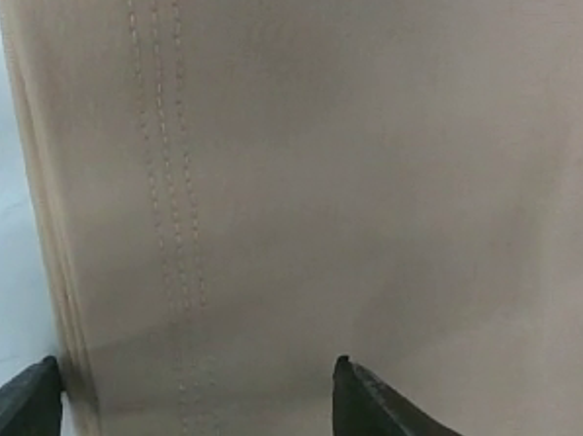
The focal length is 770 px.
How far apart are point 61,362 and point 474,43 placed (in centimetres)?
9.7

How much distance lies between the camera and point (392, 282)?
0.156m

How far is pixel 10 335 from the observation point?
141 mm

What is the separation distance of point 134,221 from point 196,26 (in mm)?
36

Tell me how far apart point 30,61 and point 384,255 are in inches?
2.97

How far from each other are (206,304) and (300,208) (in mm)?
26

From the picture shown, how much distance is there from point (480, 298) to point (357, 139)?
4.5cm

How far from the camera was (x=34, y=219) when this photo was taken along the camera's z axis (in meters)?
0.134

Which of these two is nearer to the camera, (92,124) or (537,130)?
(92,124)

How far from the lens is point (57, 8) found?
12.0cm

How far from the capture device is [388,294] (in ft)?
0.514

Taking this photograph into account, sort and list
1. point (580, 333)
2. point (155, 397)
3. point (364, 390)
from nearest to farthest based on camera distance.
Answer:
1. point (364, 390)
2. point (155, 397)
3. point (580, 333)

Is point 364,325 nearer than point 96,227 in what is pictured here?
No

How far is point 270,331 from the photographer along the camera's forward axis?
0.153 metres

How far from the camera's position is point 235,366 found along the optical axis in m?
0.152

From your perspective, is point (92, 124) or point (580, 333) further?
point (580, 333)

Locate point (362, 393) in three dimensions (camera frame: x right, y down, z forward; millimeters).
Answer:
(11, 29, 125)

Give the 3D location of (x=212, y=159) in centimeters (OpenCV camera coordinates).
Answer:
(-1.4, -1.0, 13.7)

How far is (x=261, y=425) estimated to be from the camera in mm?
159

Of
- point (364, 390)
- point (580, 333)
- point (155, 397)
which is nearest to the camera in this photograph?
point (364, 390)

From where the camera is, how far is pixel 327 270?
15.1cm

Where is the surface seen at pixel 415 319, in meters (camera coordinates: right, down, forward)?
(0.025, 0.021, 0.161)

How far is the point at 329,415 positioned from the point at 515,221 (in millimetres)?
55
